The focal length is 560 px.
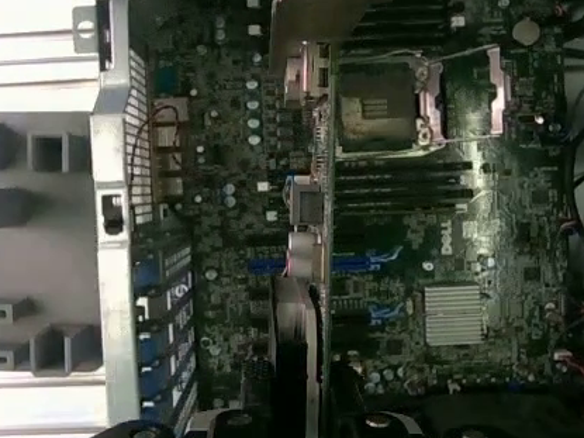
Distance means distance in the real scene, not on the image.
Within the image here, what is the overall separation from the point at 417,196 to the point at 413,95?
0.08 m

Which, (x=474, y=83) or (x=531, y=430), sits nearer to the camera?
(x=531, y=430)

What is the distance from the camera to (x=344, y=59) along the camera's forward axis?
0.41m

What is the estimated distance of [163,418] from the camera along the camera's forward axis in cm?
32.0

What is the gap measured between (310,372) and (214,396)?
315 mm

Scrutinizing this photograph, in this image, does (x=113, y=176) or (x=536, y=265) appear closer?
(x=113, y=176)

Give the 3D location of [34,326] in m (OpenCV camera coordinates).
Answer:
(-0.207, 0.086, 0.437)

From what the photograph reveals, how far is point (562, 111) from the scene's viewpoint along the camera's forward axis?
16.37 inches

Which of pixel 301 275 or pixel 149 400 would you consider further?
pixel 149 400

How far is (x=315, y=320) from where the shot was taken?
0.14 meters

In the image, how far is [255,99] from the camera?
16.37 inches

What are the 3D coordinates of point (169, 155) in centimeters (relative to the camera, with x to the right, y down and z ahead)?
(-9.0, -4.6, 40.2)

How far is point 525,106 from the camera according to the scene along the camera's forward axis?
1.370ft

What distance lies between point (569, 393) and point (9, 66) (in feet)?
1.64

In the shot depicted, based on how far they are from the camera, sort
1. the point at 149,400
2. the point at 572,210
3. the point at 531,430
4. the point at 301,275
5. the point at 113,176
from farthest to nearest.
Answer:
the point at 572,210, the point at 531,430, the point at 149,400, the point at 113,176, the point at 301,275

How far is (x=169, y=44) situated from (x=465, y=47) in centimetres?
21.8

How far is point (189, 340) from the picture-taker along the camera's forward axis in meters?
0.40

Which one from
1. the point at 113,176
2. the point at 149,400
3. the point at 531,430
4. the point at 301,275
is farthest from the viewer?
the point at 531,430

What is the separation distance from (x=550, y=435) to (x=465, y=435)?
285 mm

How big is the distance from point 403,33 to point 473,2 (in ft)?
0.19

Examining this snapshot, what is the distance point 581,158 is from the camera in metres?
0.43

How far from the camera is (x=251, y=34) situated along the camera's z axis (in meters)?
0.40

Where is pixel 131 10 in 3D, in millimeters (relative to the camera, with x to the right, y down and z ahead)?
(-86, -111, 290)
